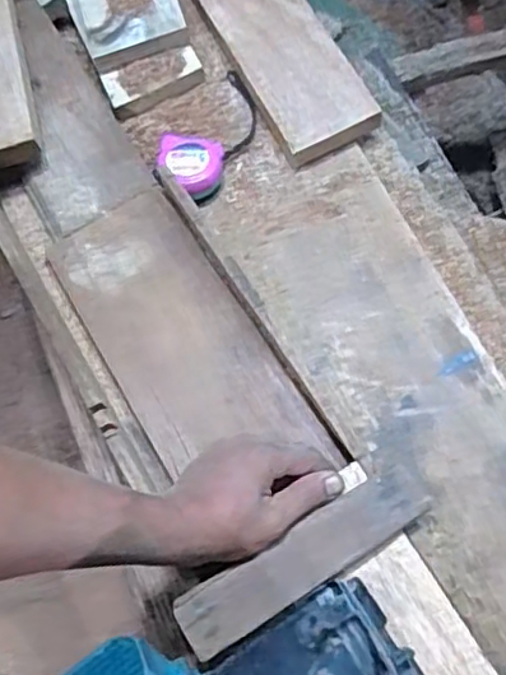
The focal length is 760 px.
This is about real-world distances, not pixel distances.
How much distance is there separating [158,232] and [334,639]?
0.387 meters

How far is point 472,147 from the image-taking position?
4.237 ft

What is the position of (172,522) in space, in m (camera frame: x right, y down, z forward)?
(-0.053, 0.122, 0.510)

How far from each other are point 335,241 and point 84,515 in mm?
407

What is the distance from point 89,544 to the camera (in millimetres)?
466

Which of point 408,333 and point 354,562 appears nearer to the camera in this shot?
point 354,562

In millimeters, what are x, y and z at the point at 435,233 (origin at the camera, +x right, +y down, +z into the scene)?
(185, -106, 768)

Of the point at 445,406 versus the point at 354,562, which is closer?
the point at 354,562

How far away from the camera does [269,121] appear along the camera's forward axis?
82.2 centimetres

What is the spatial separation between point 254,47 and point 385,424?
449 millimetres

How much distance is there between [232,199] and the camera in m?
0.796

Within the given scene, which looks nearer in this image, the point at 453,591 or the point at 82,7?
the point at 453,591

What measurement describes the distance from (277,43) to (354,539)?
55.7 centimetres

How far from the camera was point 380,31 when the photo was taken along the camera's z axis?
1332 mm

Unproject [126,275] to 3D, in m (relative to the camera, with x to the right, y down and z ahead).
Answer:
(-0.116, -0.058, 0.703)

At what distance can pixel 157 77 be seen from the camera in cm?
84.4

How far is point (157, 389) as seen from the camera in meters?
0.657

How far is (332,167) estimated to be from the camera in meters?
0.797

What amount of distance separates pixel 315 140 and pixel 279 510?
0.404 m

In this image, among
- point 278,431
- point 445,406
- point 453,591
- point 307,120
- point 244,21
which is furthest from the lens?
point 244,21

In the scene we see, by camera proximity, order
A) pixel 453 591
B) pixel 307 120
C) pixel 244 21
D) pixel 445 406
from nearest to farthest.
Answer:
pixel 453 591 → pixel 445 406 → pixel 307 120 → pixel 244 21

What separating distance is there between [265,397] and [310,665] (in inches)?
8.08

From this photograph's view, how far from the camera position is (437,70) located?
1.044 metres
